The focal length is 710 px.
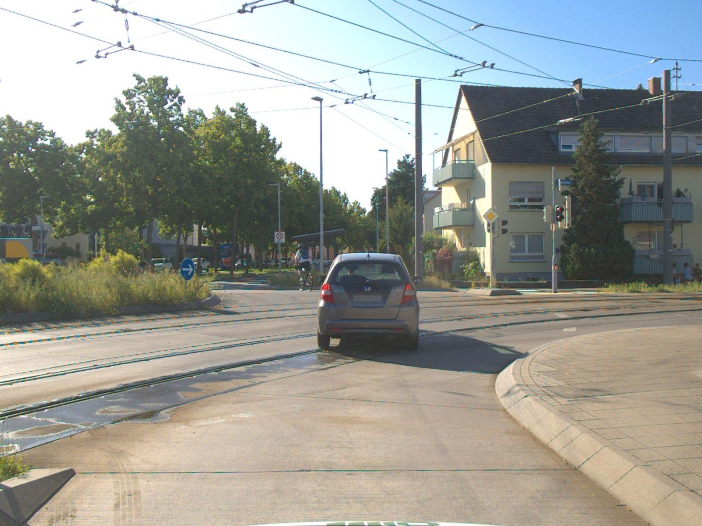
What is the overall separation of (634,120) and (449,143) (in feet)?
38.7

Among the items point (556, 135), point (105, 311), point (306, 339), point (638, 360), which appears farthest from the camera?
point (556, 135)

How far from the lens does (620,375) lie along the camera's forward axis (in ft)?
26.2

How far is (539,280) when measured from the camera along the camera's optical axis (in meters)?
40.4

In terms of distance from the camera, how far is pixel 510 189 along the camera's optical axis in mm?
40216

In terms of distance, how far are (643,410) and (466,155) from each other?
39601 millimetres

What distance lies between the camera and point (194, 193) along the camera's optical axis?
4930 centimetres

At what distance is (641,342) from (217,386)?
633 centimetres

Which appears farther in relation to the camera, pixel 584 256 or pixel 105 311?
pixel 584 256

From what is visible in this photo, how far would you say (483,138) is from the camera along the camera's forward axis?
135 feet

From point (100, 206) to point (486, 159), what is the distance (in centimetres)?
4039

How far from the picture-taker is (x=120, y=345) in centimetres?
1186

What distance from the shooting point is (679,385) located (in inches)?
284

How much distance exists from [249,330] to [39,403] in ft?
22.7

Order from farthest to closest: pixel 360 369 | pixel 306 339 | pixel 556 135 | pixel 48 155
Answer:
pixel 48 155
pixel 556 135
pixel 306 339
pixel 360 369

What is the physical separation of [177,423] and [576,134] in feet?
125

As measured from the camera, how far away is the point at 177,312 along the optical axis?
58.7ft

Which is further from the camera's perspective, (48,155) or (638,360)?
(48,155)

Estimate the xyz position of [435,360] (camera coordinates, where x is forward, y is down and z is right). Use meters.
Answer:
(10.47, 1.38, 1.24)

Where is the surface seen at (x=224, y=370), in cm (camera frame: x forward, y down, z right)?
(951, 138, -170)

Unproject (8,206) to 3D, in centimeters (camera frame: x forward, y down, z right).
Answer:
(4880, -372, -2366)

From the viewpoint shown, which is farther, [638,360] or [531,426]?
[638,360]

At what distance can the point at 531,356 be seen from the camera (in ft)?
32.2
